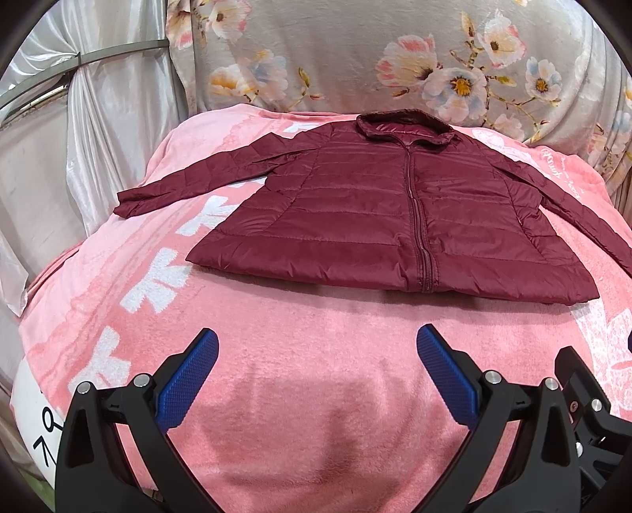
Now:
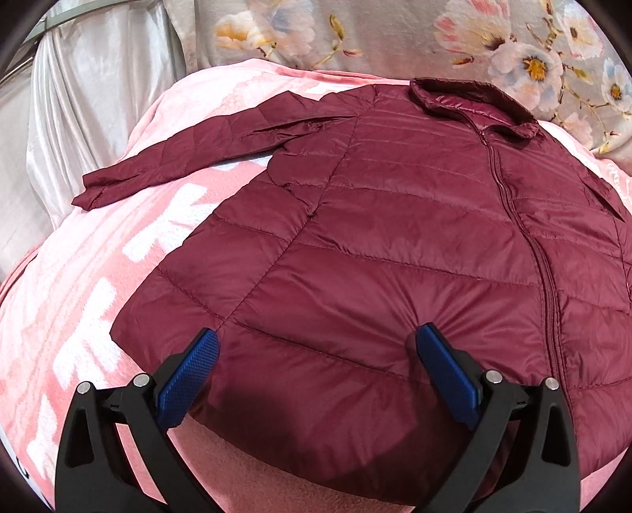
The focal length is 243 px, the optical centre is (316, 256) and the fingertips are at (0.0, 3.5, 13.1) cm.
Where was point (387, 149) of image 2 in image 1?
[334, 167]
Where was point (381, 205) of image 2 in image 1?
[326, 194]
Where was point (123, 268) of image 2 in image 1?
[179, 240]
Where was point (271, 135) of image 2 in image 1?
[264, 164]
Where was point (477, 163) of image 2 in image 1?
[392, 166]
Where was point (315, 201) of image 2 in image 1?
[294, 195]
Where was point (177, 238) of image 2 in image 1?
[217, 221]
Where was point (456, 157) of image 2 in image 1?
[378, 165]
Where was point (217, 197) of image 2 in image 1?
[236, 201]
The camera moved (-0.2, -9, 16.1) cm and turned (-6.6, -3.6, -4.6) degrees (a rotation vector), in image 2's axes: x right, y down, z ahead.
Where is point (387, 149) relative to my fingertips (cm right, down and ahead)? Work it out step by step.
In image 1: (334, 167)
Lens distortion: too large to triangulate
Depth by eye ≈ 23.7 cm
Right of the camera ≈ 7.7 cm
Down from the camera ≈ -11.6 cm
Offset = (right, down, depth) - fingertips = (7.7, -11.6, 23.7) - (0.0, 3.5, 13.1) = (7.7, -15.1, 10.6) cm
Between the fingers? no
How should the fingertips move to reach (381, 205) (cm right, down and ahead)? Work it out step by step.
In image 1: (326, 194)
Lens distortion: small
Without the rotation = (326, 194) rotated by (6.6, 3.6, 4.6) degrees = (348, 164)
Shift in y = 164 - 205 = -41 px
Pixels from centre = 164 - 256 = -92 px
Depth = (focal length × move down - pixels from centre × move ahead) / shift = (243 × (-9) - (-92) × 16.1) / (-41) = (-2187 - (-1481.2)) / (-41) = -705.8 / (-41) = 17.2 cm
Right of the camera ≈ 4.8 cm
Down from the camera ≈ -3.8 cm
Offset = (right, down, depth) - fingertips = (4.8, -3.8, 17.2) - (0.0, 3.5, 13.1) = (4.8, -7.3, 4.1) cm
Between the fingers? no
